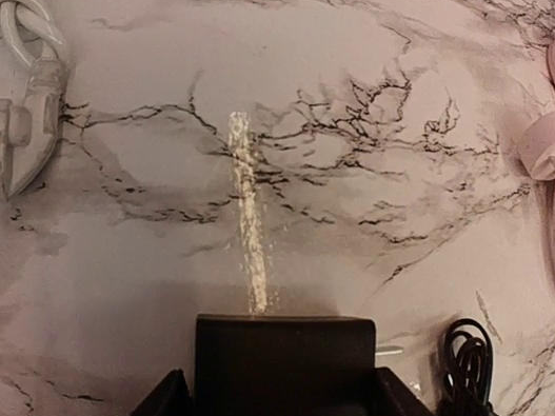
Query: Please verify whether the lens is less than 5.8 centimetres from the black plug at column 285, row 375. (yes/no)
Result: No.
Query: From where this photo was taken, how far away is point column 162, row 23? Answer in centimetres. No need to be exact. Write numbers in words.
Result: Thirteen centimetres.
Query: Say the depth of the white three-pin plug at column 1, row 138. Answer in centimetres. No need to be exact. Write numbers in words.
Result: Eight centimetres.
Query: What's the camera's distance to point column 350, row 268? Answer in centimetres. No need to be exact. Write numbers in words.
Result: Twelve centimetres.
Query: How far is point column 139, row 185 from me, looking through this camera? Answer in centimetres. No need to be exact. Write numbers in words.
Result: Eleven centimetres.
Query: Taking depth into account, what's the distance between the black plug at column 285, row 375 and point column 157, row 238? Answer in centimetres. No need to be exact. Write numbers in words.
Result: Six centimetres.
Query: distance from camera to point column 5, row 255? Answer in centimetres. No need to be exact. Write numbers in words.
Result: Ten centimetres.
